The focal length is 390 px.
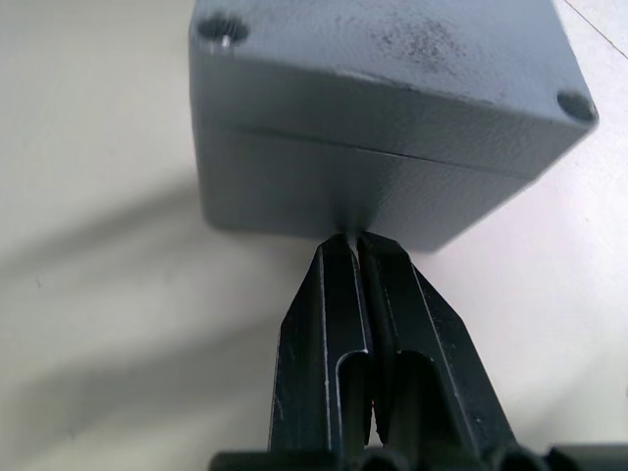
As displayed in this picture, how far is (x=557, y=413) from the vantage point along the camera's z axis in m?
0.10

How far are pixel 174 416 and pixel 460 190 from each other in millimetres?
79

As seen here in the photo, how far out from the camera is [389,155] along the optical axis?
7.1 cm

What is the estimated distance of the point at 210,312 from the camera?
0.09 meters

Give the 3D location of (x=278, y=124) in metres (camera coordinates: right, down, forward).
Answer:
(-0.007, -0.019, 0.065)

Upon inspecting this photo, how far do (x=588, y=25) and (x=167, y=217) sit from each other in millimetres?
237

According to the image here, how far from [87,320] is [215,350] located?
1.20 inches

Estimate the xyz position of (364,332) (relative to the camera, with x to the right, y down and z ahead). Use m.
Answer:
(0.008, 0.016, 0.062)

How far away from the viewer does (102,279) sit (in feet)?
0.30

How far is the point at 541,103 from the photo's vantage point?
0.07 m

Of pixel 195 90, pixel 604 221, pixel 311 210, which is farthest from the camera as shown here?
pixel 604 221

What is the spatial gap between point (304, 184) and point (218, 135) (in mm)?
21

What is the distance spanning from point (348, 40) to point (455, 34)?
0.071 feet

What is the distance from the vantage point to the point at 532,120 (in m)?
0.07

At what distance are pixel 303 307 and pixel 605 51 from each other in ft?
0.74

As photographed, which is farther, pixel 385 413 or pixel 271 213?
pixel 271 213

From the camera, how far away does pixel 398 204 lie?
0.285 feet

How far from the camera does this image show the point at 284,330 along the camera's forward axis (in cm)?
6.6

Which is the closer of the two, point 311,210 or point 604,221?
point 311,210

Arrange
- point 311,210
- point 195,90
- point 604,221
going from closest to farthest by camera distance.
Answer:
point 195,90 < point 311,210 < point 604,221

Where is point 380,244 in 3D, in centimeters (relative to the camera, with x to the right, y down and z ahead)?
(1.4, 0.2, 8.7)

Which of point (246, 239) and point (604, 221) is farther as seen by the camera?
point (604, 221)

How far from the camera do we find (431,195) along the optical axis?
0.08 metres
